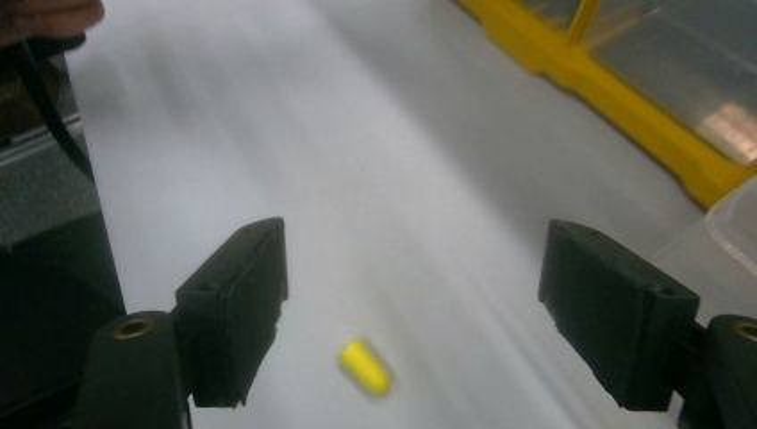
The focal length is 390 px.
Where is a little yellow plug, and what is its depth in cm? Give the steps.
Location: (365, 367)
Opposite edges: (345, 347), (388, 390)
Span in the image = √((388 - 345)² + (390 - 347)²) = 61 px
Actual span ≈ 2.6 cm
Distance = focal length · actual span / span in the image = 390 · 2.6 / 61 = 16.6 cm
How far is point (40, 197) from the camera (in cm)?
102.8
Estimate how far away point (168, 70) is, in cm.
27.9
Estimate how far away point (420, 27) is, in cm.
28.8
